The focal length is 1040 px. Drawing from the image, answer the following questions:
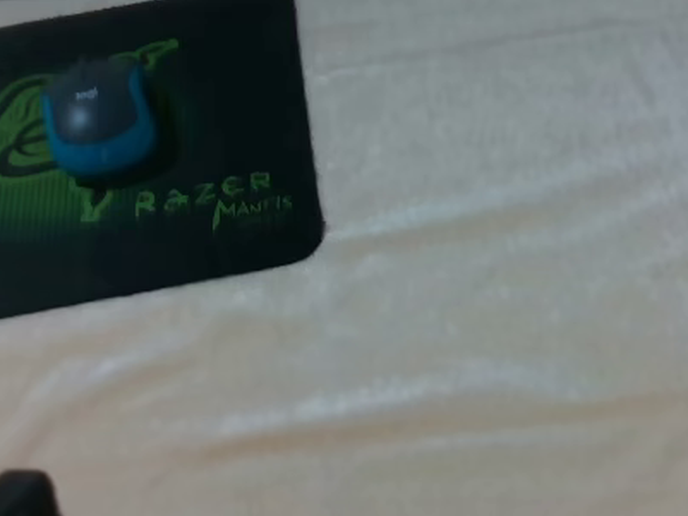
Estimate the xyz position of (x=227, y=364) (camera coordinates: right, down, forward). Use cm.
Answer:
(-5.2, 4.8, 47.3)

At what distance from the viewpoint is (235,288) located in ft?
1.651

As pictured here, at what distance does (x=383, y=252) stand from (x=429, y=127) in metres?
0.093

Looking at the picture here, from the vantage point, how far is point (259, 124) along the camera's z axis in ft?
1.914

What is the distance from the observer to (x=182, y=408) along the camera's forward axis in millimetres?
461

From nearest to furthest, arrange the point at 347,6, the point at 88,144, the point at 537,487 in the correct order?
the point at 537,487 → the point at 88,144 → the point at 347,6

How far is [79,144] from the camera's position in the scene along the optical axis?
1.817ft

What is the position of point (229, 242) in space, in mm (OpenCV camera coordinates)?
(-57, -8, 524)

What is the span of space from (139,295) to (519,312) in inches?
7.14

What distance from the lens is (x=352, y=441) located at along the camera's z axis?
43.4 centimetres

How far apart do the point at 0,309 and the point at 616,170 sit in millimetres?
308

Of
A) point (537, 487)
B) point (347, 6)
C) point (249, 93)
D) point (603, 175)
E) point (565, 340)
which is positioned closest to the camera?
point (537, 487)

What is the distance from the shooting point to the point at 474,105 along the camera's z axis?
1.868 ft

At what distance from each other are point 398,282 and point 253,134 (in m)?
0.140

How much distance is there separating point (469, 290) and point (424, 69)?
170mm

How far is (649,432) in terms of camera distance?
1.358ft

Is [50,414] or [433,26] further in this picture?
[433,26]

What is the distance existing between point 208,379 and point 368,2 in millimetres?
289

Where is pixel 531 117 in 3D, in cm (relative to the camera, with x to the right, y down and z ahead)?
(10.0, -7.6, 55.6)

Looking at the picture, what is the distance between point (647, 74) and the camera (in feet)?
1.855

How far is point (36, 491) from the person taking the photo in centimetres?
12.2

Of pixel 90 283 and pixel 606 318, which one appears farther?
pixel 90 283

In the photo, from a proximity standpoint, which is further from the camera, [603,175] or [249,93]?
[249,93]
